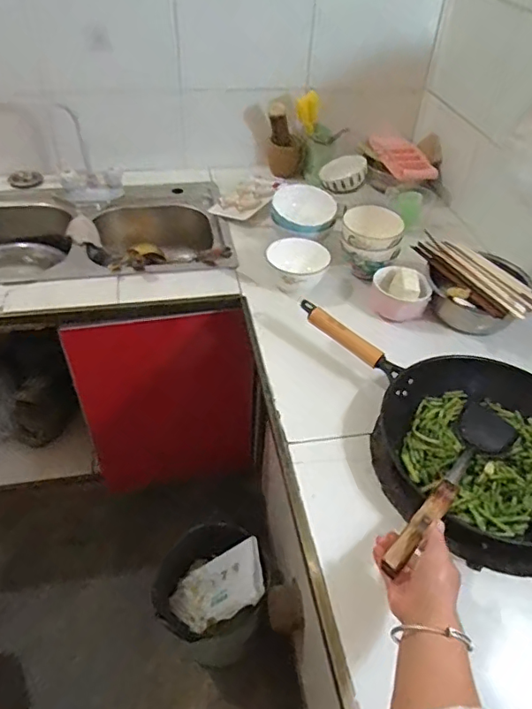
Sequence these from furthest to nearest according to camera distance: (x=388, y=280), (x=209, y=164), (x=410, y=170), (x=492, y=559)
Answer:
(x=209, y=164)
(x=410, y=170)
(x=388, y=280)
(x=492, y=559)

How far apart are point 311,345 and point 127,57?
879 mm

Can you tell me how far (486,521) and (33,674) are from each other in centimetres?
115.6

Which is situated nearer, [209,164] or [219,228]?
[219,228]

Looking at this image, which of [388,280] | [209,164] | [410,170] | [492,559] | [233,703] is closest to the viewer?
[492,559]

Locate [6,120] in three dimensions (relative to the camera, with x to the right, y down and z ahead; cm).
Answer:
(-66.5, -60.0, 136.0)

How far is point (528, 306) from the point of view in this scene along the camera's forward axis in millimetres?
948

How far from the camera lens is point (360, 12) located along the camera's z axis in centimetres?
127.2

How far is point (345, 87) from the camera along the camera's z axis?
1.373 metres

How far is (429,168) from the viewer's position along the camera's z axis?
4.413ft

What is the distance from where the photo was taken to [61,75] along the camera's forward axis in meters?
1.311

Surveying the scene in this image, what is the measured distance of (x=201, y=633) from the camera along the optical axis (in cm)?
113.2

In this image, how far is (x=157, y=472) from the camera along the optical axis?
60.41 inches

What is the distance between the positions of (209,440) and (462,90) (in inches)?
45.31

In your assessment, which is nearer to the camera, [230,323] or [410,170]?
[410,170]

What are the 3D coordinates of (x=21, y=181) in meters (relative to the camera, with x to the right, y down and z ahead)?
(-0.637, -0.450, 1.381)

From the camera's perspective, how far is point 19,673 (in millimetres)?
1242

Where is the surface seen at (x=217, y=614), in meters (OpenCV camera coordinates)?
(-0.103, 0.558, 1.135)

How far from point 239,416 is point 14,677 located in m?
0.818

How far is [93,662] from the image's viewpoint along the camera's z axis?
1.279 meters

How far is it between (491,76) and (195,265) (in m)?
0.885

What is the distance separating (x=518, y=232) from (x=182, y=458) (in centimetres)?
108.7

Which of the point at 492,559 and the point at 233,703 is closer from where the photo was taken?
the point at 492,559
